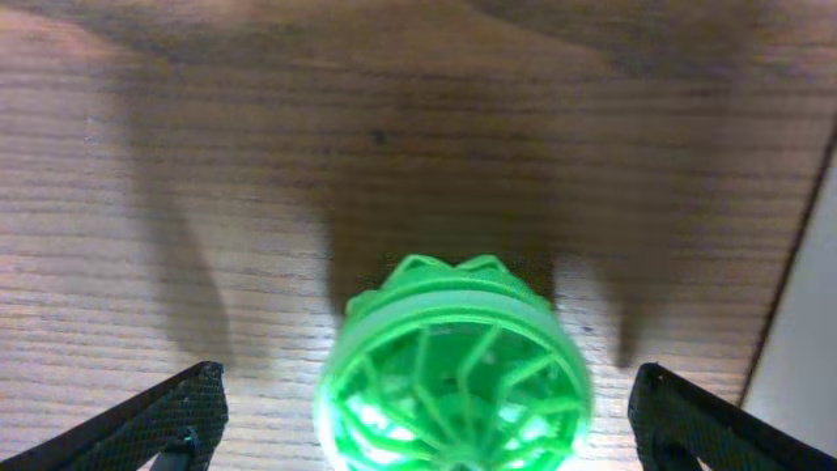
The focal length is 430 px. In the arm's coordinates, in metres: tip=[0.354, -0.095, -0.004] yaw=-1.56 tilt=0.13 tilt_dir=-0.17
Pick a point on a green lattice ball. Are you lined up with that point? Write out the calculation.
Green lattice ball: at (450, 373)
Where the gripper would land: (417, 386)
Error right in the image: about 0.005 m
Error up in the image: about 0.018 m
Image right, in the arm's axes = (cos(yaw), sin(yaw)) = (cos(-1.56), sin(-1.56)) = (0.011, -1.000)
Image up, in the arm's axes = (-sin(yaw), cos(yaw)) = (1.000, 0.011)
Move = error right * image right + error up * image up = 0.005 * (0.011, -1.000) + 0.018 * (1.000, 0.011) = (0.018, -0.005) m
Target = tip + move = (0.354, -0.095) + (0.018, -0.005) = (0.372, -0.100) m
Distance to move = sqrt(0.018^2 + (-0.005)^2) = 0.019 m
Lined up (within 0.02 m)? 0.019 < 0.02, so yes
